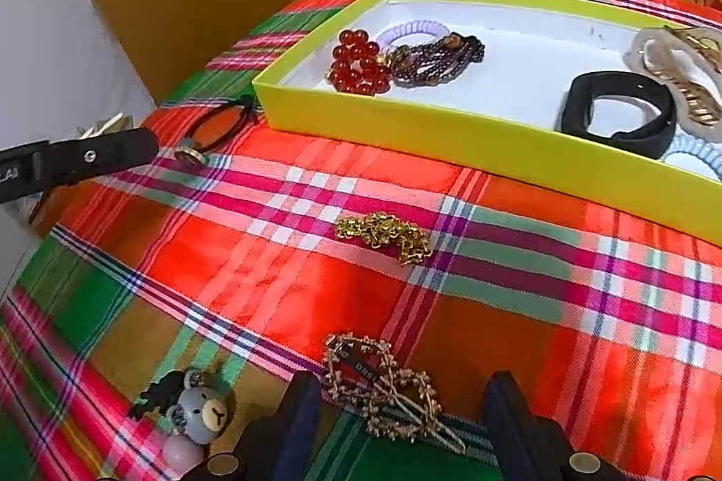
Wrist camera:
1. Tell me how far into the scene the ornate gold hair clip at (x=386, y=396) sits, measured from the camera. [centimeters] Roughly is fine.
13
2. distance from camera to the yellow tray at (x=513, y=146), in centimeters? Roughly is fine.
16
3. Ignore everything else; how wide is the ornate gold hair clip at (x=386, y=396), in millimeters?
25
